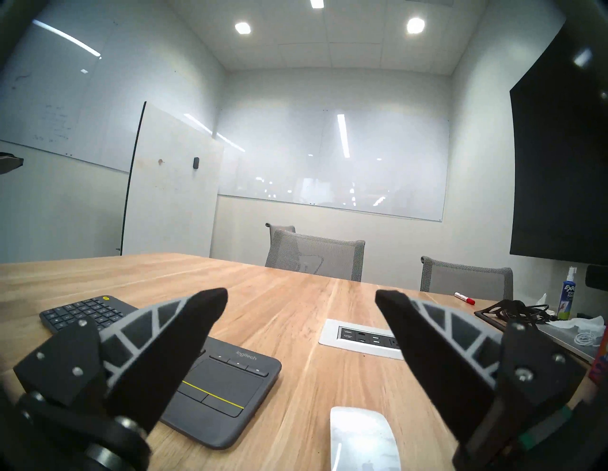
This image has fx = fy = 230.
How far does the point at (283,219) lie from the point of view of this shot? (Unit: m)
2.909 m
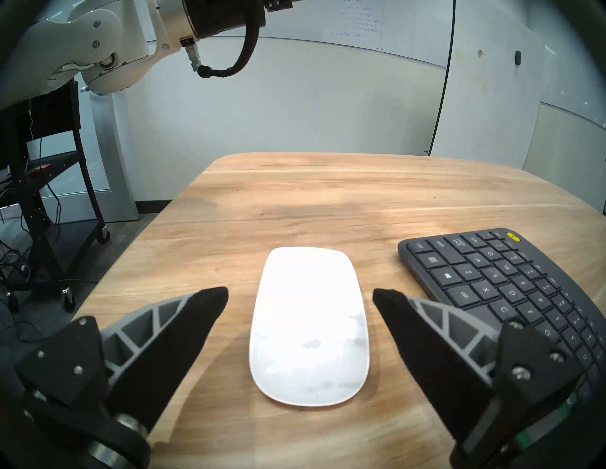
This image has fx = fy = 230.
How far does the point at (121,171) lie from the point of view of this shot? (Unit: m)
1.465 m
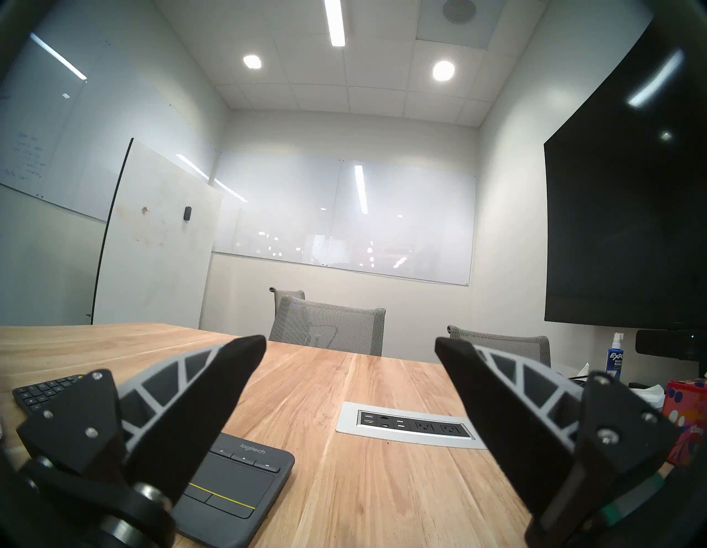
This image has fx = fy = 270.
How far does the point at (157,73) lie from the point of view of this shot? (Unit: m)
1.949 m
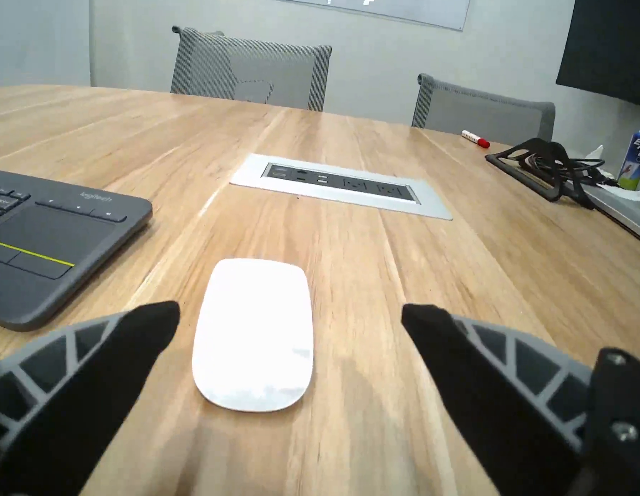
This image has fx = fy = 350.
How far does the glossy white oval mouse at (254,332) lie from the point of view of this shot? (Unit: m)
0.179 m
